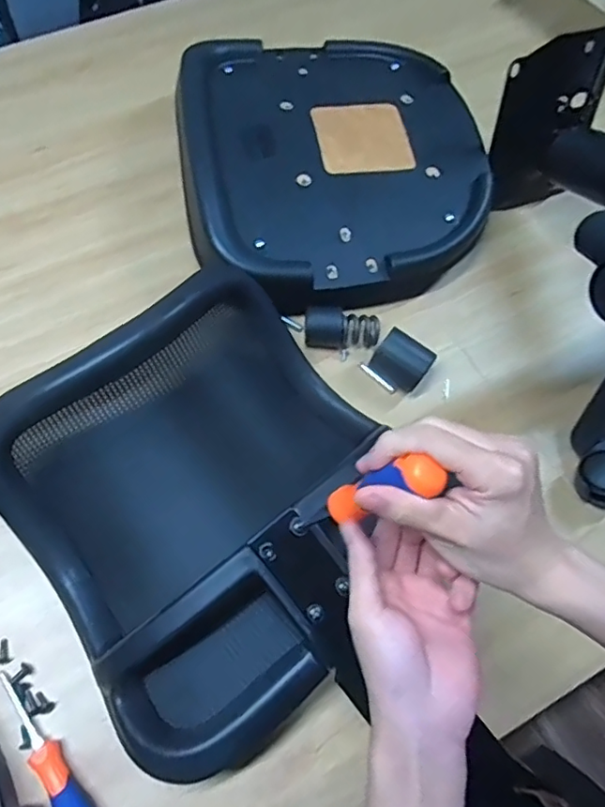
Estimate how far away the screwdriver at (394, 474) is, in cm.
39.9
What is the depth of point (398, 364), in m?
0.65
